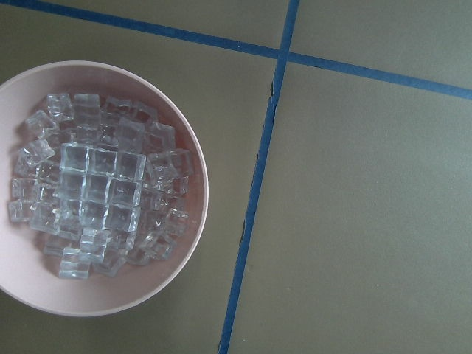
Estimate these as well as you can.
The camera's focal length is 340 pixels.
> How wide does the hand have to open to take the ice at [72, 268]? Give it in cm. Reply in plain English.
In reality, the ice at [72, 268] is 2.5 centimeters wide.
